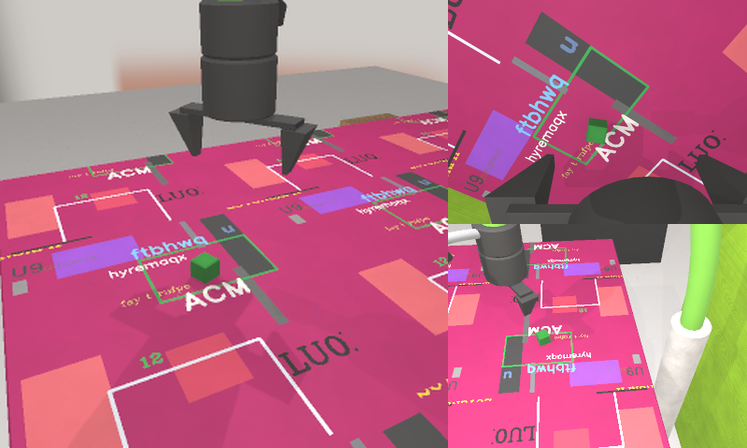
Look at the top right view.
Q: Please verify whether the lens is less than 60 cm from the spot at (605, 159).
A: yes
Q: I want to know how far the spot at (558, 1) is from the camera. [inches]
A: About 8.8 in.
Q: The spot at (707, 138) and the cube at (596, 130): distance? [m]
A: I get 0.160 m.
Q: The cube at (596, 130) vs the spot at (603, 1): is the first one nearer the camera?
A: no
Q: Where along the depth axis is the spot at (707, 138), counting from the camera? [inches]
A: The spot at (707, 138) sits about 11.7 in away.
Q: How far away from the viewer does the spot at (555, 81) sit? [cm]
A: The depth is 25.9 cm.
